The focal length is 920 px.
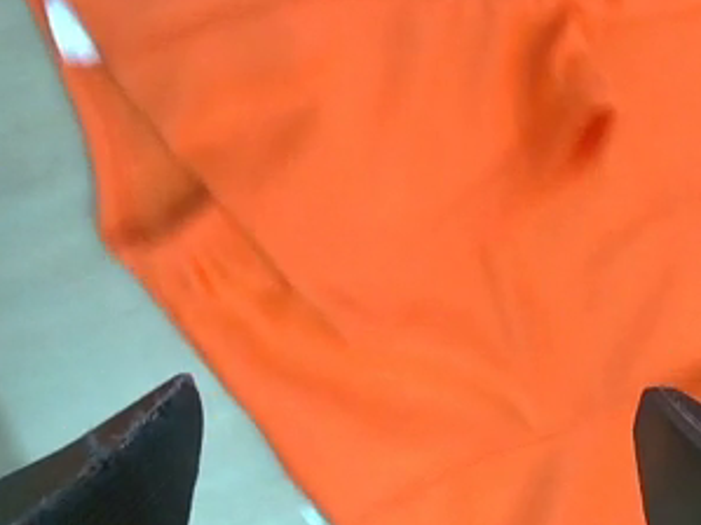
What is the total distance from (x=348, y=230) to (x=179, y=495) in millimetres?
228

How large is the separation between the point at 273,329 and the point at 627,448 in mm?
158

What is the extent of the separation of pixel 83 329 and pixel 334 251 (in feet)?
0.322

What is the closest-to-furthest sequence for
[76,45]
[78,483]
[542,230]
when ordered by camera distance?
[78,483] → [76,45] → [542,230]

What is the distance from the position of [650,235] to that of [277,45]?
168 millimetres

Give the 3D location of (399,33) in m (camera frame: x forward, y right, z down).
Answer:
(0.351, 0.019, -0.086)

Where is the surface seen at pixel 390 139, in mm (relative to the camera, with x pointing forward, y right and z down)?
(356, 16, -47)

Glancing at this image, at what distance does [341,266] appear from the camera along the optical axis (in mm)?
361

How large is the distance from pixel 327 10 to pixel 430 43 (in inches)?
1.60

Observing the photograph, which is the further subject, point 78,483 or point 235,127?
point 235,127

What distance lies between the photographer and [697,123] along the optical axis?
369 mm

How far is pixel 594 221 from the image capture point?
369mm

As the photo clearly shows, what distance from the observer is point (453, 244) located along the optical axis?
1.196 feet

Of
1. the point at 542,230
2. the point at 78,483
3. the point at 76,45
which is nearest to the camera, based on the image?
the point at 78,483

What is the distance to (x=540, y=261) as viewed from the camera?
0.369 m

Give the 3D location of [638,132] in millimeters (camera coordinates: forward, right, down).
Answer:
(366, 118, -53)

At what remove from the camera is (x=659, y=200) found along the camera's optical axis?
0.371 metres

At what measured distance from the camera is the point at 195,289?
0.355m

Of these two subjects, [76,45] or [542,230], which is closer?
[76,45]

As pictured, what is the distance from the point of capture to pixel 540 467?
380 millimetres

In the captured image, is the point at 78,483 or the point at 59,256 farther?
the point at 59,256

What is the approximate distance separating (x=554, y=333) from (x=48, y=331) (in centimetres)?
19.7

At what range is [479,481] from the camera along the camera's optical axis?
37.9 cm
